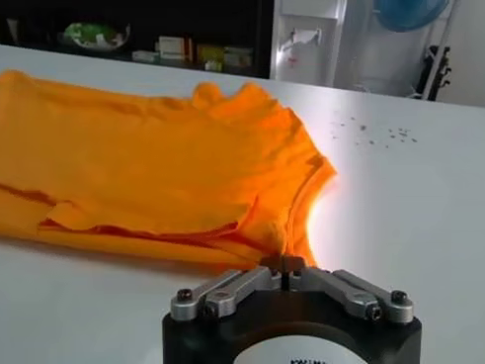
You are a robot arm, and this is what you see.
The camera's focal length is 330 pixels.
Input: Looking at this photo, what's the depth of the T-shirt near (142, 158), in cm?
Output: That's 35 centimetres.
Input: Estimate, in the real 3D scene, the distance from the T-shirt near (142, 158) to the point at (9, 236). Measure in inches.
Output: About 5 inches, straight-line.
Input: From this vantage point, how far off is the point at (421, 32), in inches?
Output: Looks like 61 inches.
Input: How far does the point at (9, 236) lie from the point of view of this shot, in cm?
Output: Around 28 centimetres.
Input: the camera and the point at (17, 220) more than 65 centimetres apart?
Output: no
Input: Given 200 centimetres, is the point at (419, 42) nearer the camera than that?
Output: yes
